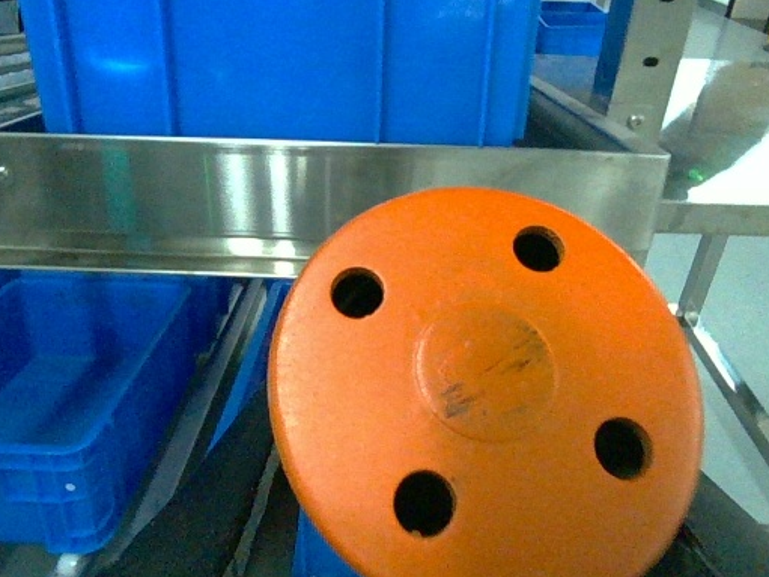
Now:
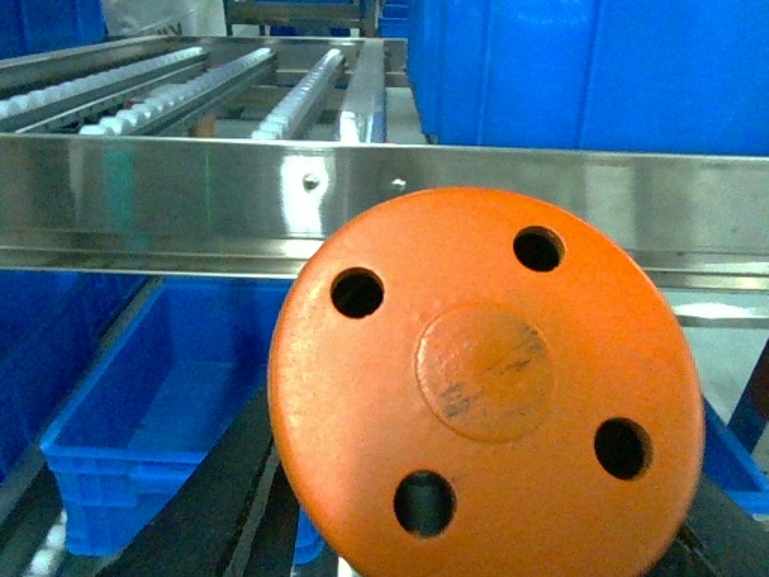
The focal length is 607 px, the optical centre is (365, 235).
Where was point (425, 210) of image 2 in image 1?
moved
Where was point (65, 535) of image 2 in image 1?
out of view
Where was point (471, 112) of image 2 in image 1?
[69, 99]
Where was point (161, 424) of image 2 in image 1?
[0, 416]
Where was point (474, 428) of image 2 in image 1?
moved
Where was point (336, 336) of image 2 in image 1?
moved
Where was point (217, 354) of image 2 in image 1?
[77, 348]
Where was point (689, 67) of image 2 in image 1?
[265, 52]
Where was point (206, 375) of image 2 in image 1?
[62, 369]
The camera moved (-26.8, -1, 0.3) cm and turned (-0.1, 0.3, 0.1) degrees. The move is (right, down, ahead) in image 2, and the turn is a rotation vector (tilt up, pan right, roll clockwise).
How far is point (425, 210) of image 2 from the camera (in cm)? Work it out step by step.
In image 1: it moved, so can't triangulate
Estimated depth: about 7.2 cm
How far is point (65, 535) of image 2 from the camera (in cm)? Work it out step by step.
In image 1: out of view, so can't triangulate
Estimated depth: about 77.7 cm
